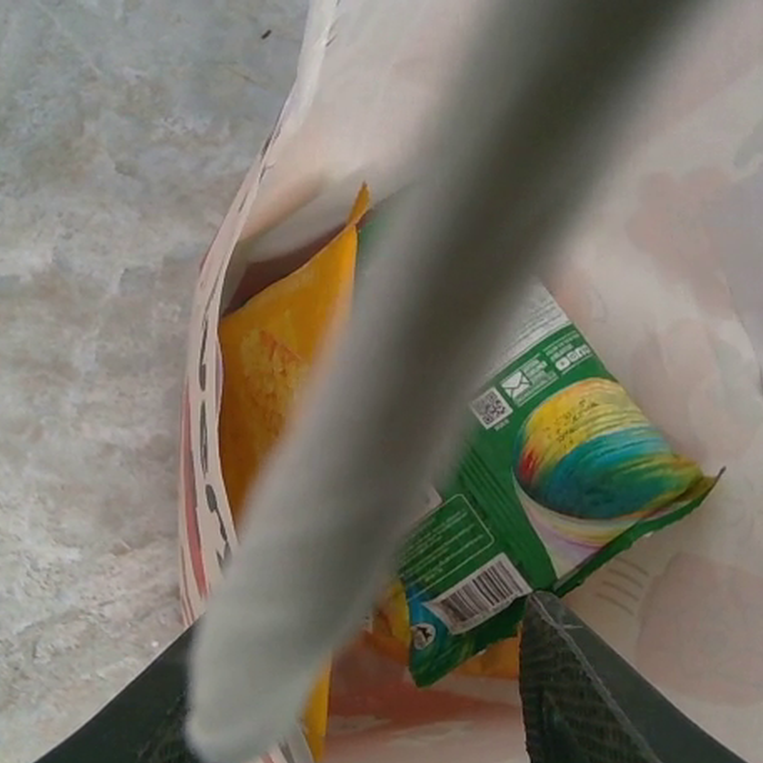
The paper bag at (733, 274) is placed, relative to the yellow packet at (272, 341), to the right in this shot.
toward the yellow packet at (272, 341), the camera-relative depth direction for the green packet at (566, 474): closer
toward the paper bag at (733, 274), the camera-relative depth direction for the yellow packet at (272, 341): farther
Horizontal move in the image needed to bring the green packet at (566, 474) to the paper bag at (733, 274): right.
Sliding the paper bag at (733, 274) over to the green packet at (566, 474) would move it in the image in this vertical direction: down.
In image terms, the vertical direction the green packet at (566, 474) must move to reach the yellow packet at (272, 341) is up.
